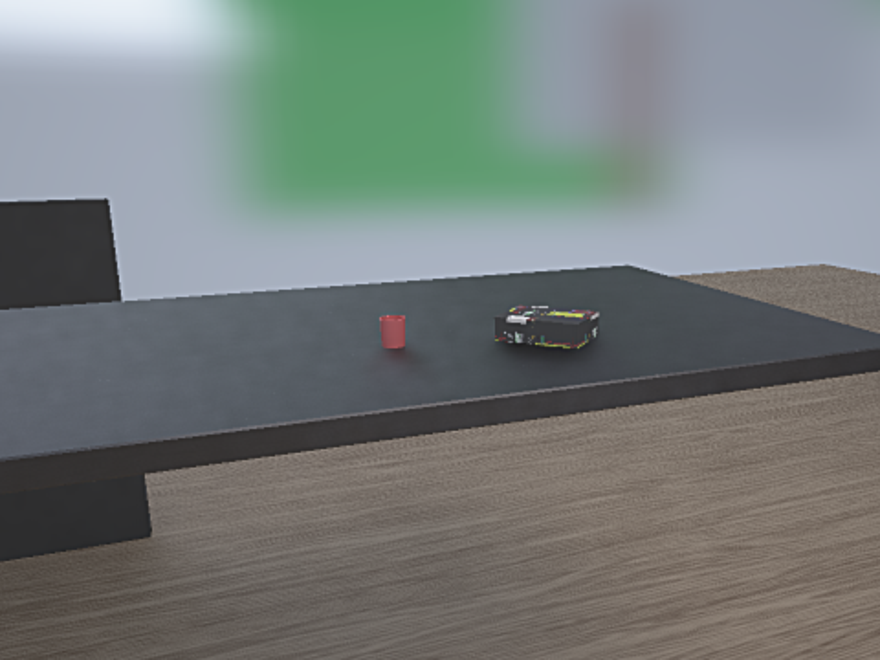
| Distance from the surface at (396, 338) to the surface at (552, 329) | 185mm |
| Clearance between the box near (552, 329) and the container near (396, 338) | 108mm |
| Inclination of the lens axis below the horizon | 13° |
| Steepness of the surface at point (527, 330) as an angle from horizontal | 90° |
